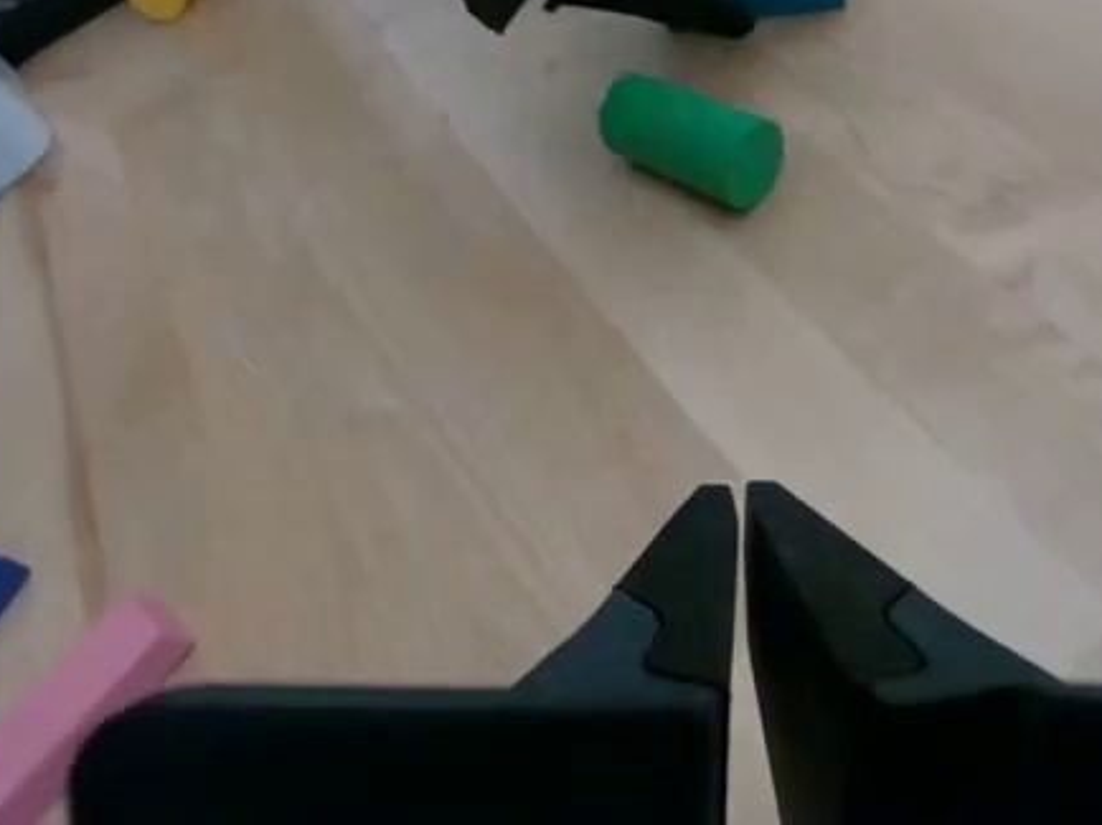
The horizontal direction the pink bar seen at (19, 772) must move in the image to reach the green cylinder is right.
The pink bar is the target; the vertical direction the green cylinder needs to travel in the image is down.
